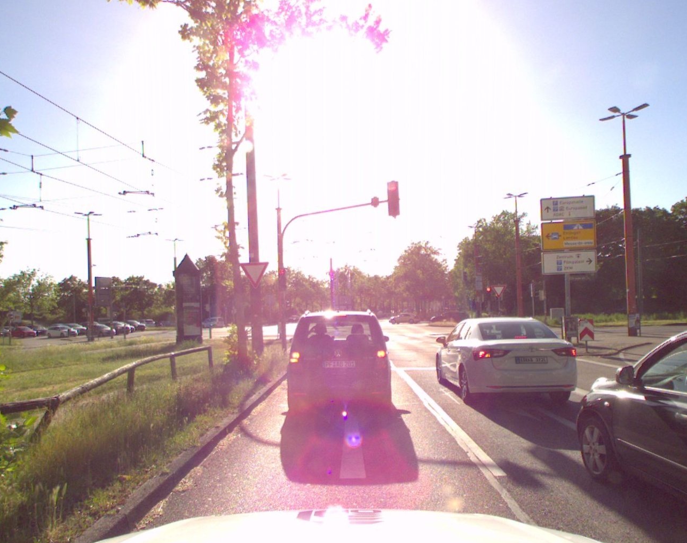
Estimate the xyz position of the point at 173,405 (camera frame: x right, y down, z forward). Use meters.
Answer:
(-2.45, 1.90, 7.21)

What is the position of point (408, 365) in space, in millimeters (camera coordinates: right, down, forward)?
(1915, 2825, 15533)

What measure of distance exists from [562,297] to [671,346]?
74.3 m

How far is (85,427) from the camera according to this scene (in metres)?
4.91

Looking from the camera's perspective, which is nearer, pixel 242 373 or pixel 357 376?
pixel 357 376

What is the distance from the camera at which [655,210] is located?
6524 cm

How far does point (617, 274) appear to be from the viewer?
238 ft

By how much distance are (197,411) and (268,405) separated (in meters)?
1.61

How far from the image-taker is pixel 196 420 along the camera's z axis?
22.1ft

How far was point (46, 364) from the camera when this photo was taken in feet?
58.0

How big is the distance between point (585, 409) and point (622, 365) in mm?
1037

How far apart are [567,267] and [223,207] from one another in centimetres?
1582

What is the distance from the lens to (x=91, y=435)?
16.4 feet

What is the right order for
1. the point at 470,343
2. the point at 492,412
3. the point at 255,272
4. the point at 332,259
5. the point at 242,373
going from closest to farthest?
the point at 492,412 < the point at 470,343 < the point at 242,373 < the point at 255,272 < the point at 332,259

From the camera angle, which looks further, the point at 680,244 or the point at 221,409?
the point at 680,244

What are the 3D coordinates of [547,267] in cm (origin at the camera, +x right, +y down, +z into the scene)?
(872, -14, 2257)

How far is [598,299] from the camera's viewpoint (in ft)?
232

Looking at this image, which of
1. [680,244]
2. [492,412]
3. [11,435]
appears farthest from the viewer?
[680,244]

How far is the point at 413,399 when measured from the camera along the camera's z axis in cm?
928

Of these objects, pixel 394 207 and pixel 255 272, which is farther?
pixel 394 207

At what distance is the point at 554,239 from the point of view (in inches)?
890

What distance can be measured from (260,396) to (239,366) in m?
2.85

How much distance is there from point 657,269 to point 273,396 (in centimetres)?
6526
